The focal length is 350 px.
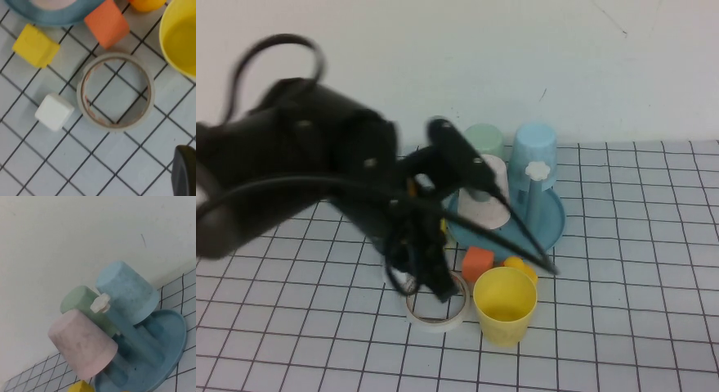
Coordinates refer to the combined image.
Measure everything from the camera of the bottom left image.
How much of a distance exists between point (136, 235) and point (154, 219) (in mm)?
41

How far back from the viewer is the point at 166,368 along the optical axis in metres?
0.45

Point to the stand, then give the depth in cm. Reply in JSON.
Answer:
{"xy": [172, 333], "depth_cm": 48.8}

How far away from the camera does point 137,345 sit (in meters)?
0.45

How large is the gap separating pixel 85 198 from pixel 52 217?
2.52 inches

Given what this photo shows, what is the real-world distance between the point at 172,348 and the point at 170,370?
0.04 m

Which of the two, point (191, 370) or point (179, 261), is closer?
point (191, 370)

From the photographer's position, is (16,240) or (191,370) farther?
(16,240)

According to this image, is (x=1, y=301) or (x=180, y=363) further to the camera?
(x=1, y=301)

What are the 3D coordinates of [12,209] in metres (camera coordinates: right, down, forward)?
(-0.135, -0.135, 0.570)

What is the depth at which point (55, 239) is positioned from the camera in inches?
23.27

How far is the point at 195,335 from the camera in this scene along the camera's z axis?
459 mm

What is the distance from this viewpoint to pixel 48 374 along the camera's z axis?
711mm

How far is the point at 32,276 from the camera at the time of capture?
0.64 meters

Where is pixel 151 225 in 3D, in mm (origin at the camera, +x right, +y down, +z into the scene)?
(84, -110, 552)

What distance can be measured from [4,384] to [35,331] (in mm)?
189

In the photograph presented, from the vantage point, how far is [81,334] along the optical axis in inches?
17.31

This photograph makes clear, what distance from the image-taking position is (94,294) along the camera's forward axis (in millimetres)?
487
